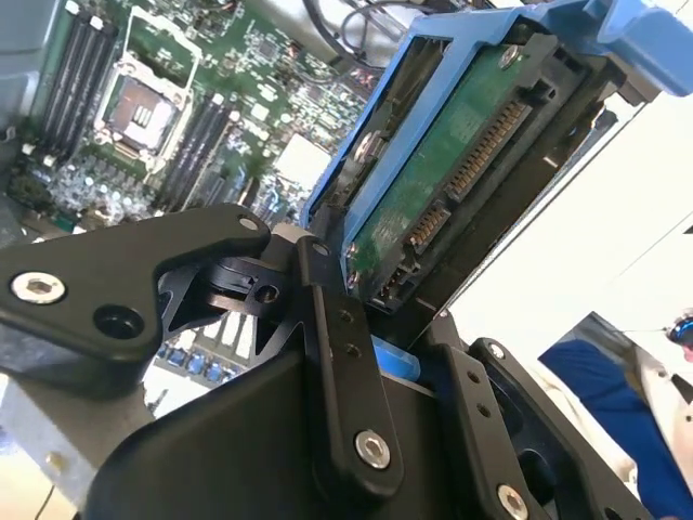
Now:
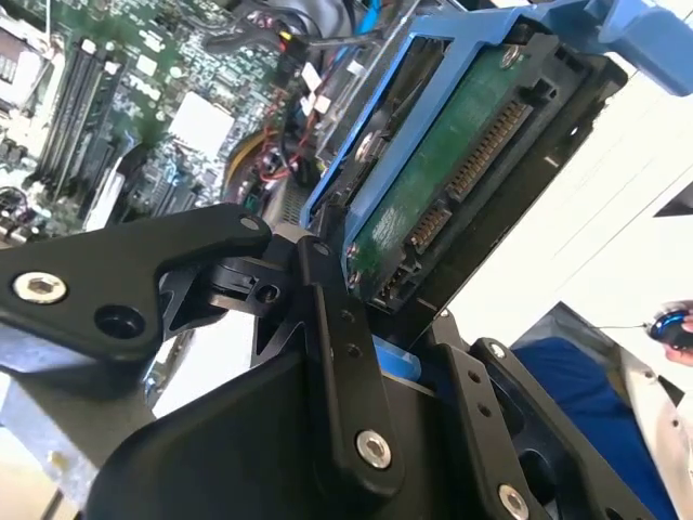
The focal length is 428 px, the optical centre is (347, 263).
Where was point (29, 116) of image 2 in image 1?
[156, 154]
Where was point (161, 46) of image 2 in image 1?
[275, 96]
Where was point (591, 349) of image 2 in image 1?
[610, 351]
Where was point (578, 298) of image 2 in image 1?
[606, 305]
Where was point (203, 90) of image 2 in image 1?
[305, 132]
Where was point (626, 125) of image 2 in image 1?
[660, 159]
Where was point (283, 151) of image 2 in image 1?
hidden
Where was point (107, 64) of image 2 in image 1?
[232, 113]
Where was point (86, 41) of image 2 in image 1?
[216, 95]
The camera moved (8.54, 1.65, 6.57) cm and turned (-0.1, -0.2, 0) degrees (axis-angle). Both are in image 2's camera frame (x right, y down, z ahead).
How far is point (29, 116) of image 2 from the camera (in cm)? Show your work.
Same point in image 1: (156, 154)
Lens distortion: small
With the camera's turn undone = (156, 154) rotated by (0.1, 0.2, 0) degrees = (158, 153)
Parallax in x = 158 - 29 = 129 px
Pixels from centre = 158 - 347 = -189 px
Depth = (focal length * move right - pixels from centre * move ahead) / parallax = (428 * 8.54 - (-189) * 6.57) / 129 = (3655.12 - (-1241.73)) / 129 = 4896.85 / 129 = 38.0 cm
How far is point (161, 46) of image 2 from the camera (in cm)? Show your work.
Same point in image 1: (275, 96)
Lens distortion: small
With the camera's turn undone = (275, 96) rotated by (0.1, 0.2, 0) degrees = (276, 95)
Parallax in x = 276 - 161 = 115 px
Pixels from centre = 276 - 347 = -71 px
Depth = (focal length * move right - pixels from centre * move ahead) / parallax = (428 * 8.54 - (-71) * 6.57) / 115 = (3655.12 - (-466.47)) / 115 = 4121.59 / 115 = 35.8 cm
